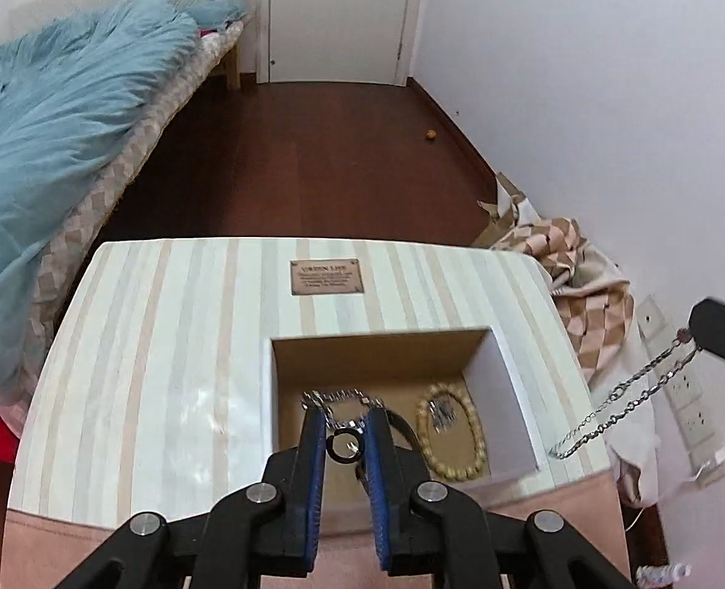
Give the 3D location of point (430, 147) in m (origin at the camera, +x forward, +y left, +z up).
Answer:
(1.624, -0.315, 0.671)

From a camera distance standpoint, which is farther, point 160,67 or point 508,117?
point 508,117

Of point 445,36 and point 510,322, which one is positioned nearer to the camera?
point 510,322

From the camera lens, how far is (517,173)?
1.228 metres

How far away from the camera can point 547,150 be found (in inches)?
40.81

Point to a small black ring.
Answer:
[343, 447]

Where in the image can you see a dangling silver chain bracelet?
(617, 401)

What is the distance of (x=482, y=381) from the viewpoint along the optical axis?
1.001 feet

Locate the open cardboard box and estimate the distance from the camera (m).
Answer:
(516,394), 0.254 m

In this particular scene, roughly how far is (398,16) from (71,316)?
7.600 feet

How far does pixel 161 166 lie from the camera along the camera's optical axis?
131.9 centimetres

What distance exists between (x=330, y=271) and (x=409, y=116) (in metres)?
1.742

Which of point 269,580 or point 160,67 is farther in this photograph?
point 160,67

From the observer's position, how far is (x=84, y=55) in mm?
835

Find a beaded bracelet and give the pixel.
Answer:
[447,438]

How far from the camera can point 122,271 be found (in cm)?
37.3

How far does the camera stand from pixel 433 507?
0.233 feet

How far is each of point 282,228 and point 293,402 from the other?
898 mm

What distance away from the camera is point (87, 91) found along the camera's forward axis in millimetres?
475

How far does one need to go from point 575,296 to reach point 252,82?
7.110 ft

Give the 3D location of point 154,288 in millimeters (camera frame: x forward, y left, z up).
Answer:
(363, 221, 9)
